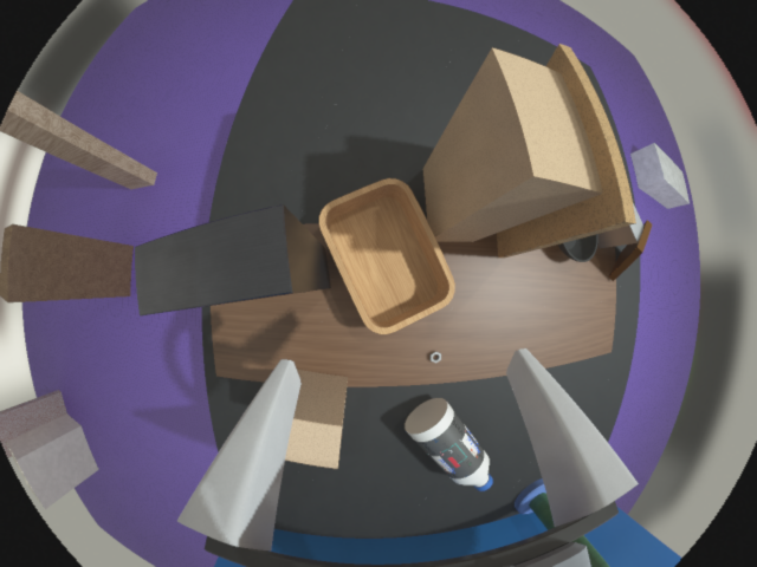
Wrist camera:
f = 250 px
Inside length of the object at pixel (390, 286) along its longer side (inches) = 5
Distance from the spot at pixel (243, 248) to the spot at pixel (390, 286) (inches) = 8
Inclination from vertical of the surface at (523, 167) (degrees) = 0
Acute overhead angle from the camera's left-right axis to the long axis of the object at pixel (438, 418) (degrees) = 54
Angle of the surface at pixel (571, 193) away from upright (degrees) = 0
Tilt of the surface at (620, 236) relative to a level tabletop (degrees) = 90
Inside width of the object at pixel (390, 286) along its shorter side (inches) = 4
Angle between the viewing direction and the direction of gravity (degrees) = 4
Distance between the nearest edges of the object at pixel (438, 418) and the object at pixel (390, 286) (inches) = 4
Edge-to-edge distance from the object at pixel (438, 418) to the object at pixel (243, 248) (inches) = 7
